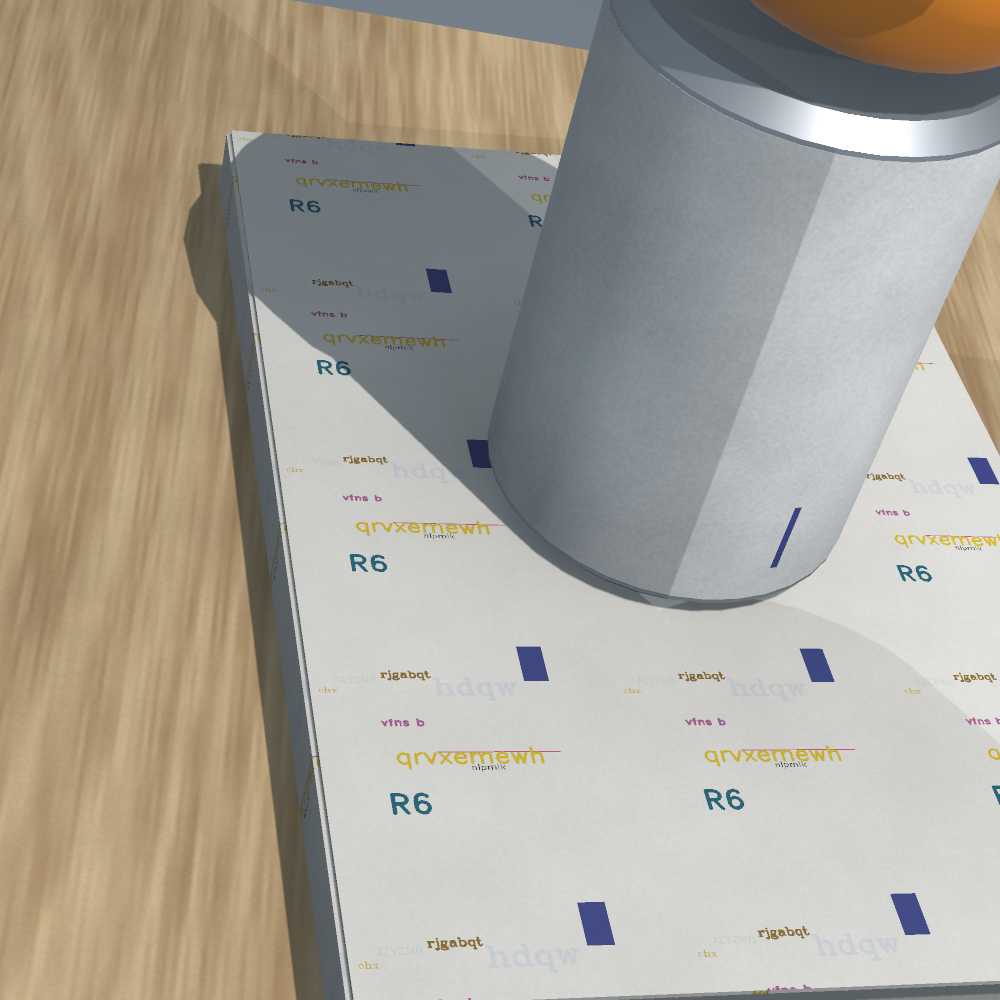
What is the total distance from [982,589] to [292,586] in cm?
14.1

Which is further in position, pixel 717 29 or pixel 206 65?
pixel 206 65

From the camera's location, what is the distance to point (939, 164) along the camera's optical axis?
1.048 ft

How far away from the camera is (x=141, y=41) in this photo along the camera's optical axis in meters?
0.521

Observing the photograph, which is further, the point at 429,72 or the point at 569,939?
the point at 429,72

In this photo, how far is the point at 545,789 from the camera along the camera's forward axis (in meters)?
0.347

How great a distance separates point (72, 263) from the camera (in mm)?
450

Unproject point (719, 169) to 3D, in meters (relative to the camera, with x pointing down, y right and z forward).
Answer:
(-0.053, 0.035, 0.321)

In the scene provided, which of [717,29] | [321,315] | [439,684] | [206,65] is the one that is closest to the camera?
[717,29]

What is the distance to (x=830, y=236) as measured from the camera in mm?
325

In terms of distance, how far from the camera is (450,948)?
0.319 meters

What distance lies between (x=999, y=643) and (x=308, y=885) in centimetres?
14.7

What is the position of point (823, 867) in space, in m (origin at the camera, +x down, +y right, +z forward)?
(0.063, 0.056, 0.347)

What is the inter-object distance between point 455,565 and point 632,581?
34mm

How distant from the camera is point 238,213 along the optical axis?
450mm

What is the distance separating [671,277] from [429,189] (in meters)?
0.146

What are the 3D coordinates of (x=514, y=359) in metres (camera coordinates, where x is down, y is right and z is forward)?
(-0.027, 0.003, 0.384)

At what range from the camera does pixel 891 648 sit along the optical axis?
390mm

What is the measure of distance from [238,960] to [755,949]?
8.4cm

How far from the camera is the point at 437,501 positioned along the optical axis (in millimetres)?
394

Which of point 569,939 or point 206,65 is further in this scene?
point 206,65

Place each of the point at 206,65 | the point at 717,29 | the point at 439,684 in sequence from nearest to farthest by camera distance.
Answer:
the point at 717,29 < the point at 439,684 < the point at 206,65

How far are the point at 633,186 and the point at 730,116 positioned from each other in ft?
0.081
